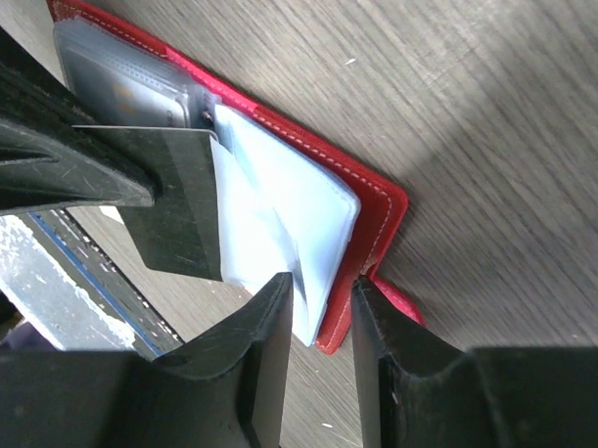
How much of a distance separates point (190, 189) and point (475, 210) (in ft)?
0.347

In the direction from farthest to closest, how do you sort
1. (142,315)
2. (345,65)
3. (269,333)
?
(142,315) > (345,65) > (269,333)

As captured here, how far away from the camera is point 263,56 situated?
129mm

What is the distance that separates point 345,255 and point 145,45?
0.104 metres

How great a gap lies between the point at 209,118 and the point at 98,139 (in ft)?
0.139

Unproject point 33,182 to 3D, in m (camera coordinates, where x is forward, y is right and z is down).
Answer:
(0.164, -0.099, -0.015)

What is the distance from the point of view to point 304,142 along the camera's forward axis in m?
0.133

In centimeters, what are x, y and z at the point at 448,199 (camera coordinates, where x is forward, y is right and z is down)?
(11.5, 4.2, -0.7)

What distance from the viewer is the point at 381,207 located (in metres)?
0.126

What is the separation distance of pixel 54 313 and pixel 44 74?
0.514 m

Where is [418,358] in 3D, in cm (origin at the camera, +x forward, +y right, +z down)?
(7.3, 2.1, 2.4)

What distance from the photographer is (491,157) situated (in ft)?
0.333

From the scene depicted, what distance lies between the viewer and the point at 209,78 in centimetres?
14.5

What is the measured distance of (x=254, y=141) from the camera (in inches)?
5.52

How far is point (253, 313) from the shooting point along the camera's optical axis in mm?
103

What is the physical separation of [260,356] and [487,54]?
7.9 cm

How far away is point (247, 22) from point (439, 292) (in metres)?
0.103

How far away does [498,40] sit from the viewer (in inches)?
3.42

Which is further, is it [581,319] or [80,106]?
[80,106]

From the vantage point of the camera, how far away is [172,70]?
15.0 cm

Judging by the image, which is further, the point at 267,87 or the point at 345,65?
the point at 267,87

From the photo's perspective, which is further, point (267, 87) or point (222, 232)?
point (222, 232)

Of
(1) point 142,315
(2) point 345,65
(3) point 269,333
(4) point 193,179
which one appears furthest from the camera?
(1) point 142,315
